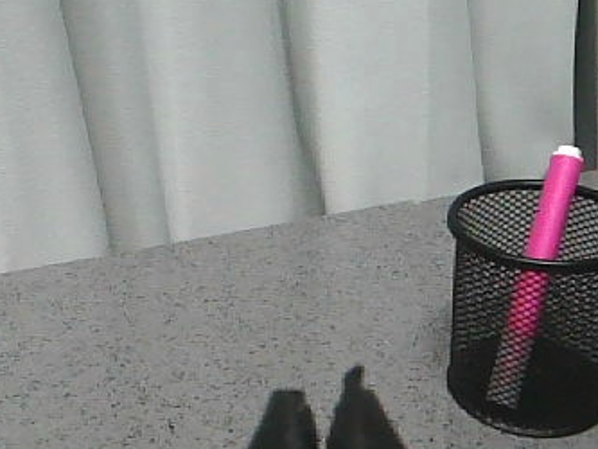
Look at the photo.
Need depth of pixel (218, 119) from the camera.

About 57.4 cm.

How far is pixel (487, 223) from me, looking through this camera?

Its depth is about 43.5 cm.

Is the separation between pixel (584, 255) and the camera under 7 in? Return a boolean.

false

